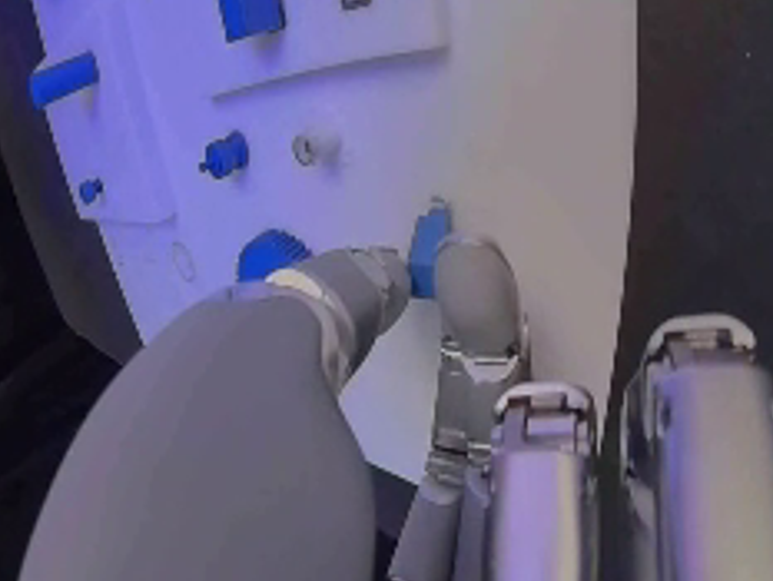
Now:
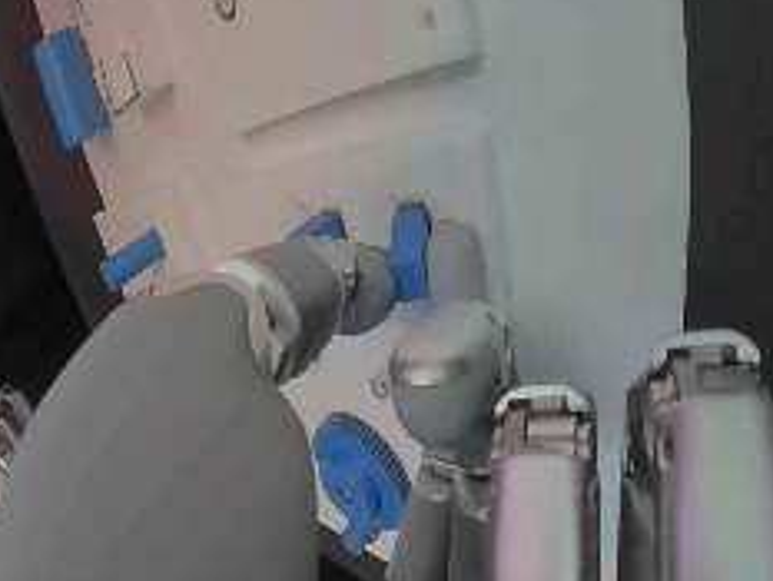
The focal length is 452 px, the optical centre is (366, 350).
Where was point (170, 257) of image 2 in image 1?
[104, 78]
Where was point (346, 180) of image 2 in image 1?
out of view
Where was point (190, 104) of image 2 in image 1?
out of view
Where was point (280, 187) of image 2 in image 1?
out of view
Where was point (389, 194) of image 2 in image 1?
out of view
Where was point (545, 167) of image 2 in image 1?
out of view
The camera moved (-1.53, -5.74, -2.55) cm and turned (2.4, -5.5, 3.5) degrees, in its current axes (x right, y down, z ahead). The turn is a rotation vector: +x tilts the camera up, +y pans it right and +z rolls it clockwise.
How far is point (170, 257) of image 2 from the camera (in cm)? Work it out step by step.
Same point in image 1: (104, 78)
Lens distortion: too large to triangulate
Depth ≈ 24.9 cm
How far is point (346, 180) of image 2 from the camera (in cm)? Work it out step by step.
Same point in image 1: out of view, so can't triangulate
Depth ≈ 14.7 cm
